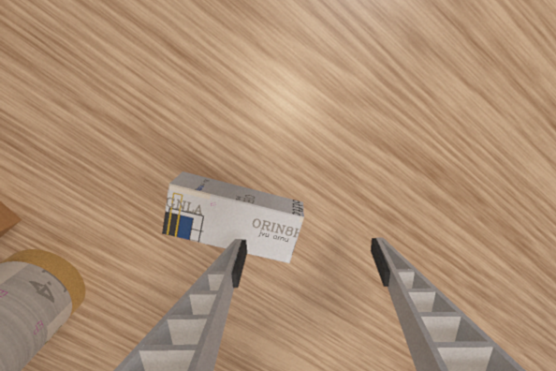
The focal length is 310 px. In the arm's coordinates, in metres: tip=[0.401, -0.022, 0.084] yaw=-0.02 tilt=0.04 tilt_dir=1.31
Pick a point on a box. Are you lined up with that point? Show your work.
Box: pixel (232, 216)
Going straight down, the gripper lands at: (305, 204)
Offset right in the picture ≈ -0.045 m
Offset up in the picture ≈ 0.004 m
Picture right, in the arm's axes = (cos(yaw), sin(yaw)) = (cos(-0.02), sin(-0.02)) = (1.000, -0.020)
Picture up, in the arm's axes = (-sin(yaw), cos(yaw)) = (0.020, 1.000)
Move = offset right * picture right + offset up * picture up = -0.045 * (1.000, -0.020) + 0.004 * (0.020, 1.000) = (-0.045, 0.005) m
Target = tip + move = (0.401, -0.022) + (-0.045, 0.005) = (0.356, -0.017) m
Length of the move = sqrt((-0.045)^2 + 0.005^2) = 0.045 m
Lined up (within 0.02 m)? 0.045 >= 0.02, so no
